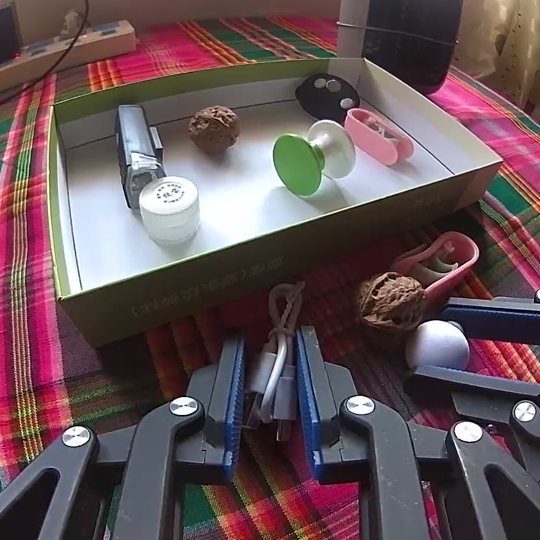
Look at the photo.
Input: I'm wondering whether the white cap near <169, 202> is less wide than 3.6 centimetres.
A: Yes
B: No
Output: A
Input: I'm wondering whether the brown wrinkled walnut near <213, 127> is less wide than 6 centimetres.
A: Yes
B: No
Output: A
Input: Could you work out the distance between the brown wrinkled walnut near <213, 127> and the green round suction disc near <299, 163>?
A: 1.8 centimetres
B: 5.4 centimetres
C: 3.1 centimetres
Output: B
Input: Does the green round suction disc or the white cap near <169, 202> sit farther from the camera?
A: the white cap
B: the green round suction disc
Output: B
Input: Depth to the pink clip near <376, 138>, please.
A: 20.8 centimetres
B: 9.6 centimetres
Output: A
